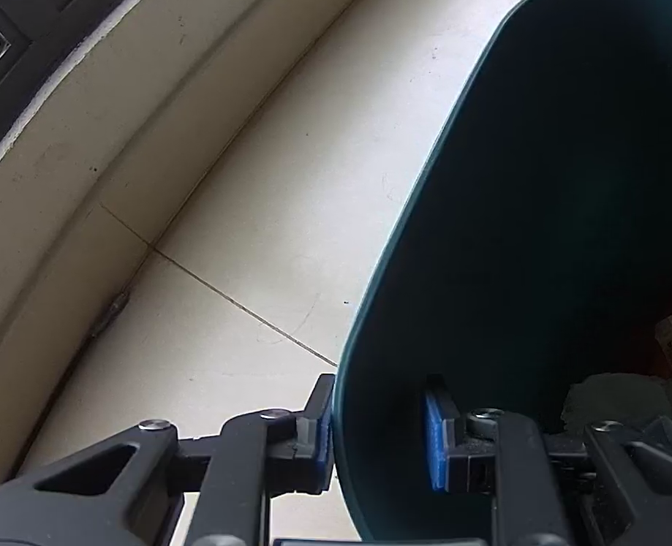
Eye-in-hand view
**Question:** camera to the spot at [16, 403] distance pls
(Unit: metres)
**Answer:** 0.526

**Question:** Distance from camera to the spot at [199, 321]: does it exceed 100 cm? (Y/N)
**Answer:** N

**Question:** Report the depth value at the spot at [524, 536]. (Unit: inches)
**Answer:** 2.5

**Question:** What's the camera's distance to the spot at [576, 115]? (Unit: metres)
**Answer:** 0.194

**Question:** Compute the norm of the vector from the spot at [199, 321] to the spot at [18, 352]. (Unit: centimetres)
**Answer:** 21.4

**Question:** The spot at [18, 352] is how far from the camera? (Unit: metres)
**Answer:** 0.515

